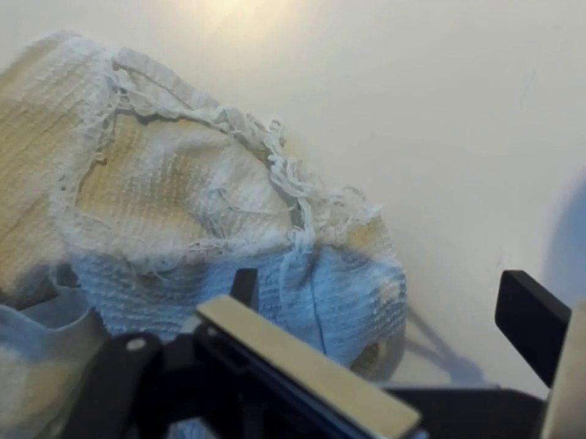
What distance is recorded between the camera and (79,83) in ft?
0.76

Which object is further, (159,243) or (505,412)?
(159,243)

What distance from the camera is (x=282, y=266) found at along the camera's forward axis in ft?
0.74

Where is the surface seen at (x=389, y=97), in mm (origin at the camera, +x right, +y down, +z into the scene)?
(57, -73, 265)

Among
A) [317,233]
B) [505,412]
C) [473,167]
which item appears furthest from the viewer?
[473,167]

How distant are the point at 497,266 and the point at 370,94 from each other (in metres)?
0.14

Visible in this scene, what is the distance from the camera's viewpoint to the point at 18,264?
0.25 m

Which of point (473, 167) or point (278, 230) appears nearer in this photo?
point (278, 230)

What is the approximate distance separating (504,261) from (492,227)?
0.03 metres

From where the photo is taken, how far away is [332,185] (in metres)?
0.27

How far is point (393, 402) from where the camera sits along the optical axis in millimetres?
77

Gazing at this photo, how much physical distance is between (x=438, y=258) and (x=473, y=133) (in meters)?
0.08

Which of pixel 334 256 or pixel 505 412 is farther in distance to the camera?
pixel 334 256

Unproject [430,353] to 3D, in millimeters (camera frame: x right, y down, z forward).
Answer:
(95, 93, 307)

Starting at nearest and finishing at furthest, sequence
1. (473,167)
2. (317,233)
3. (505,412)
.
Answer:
(505,412), (317,233), (473,167)

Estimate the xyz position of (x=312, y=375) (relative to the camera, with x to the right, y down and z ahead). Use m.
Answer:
(0.004, 0.030, 0.086)

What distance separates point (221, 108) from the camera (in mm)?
236

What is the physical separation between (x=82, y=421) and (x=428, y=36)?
0.26 m

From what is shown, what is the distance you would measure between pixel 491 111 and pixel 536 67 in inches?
1.49

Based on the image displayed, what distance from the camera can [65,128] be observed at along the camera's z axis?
234mm

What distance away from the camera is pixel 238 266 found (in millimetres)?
231

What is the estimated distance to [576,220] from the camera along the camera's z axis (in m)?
0.30

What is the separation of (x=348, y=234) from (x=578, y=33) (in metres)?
0.20
